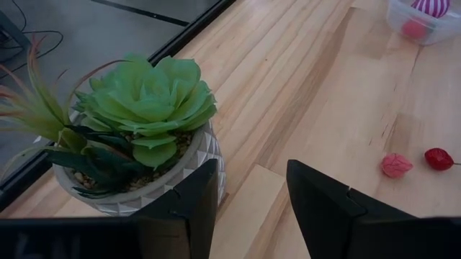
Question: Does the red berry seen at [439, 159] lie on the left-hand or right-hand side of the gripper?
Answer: right

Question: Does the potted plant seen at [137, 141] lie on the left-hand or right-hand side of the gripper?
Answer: left

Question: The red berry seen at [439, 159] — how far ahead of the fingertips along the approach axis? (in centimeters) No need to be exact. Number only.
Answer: 14

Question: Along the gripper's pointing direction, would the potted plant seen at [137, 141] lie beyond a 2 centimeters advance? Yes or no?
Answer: yes

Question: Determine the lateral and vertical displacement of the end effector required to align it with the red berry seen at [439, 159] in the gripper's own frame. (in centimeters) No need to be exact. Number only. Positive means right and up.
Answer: [22, -6]

